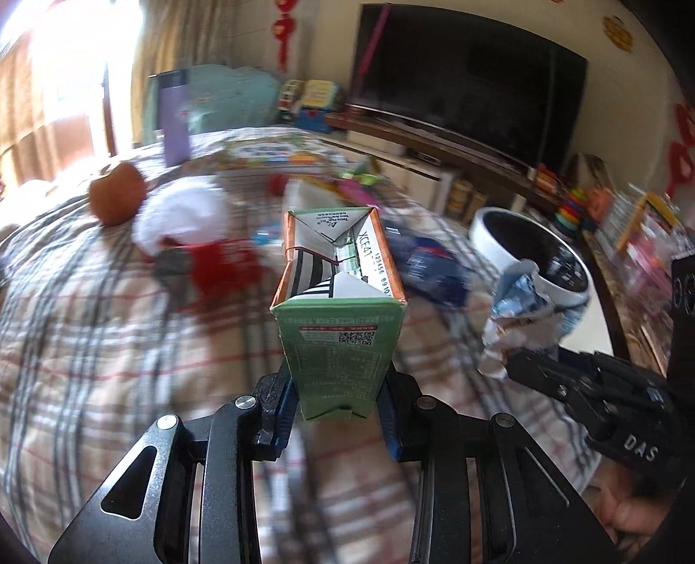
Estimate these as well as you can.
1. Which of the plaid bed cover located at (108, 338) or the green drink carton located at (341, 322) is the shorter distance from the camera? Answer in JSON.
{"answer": "green drink carton"}
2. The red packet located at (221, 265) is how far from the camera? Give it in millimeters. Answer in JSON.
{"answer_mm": 166}
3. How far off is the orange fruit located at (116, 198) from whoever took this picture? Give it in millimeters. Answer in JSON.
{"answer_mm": 239}
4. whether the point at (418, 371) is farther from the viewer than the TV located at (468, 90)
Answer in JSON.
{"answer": false}
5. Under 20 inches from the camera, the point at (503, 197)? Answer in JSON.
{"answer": false}
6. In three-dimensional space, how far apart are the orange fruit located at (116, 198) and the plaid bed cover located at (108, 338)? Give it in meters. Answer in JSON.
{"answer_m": 0.197}
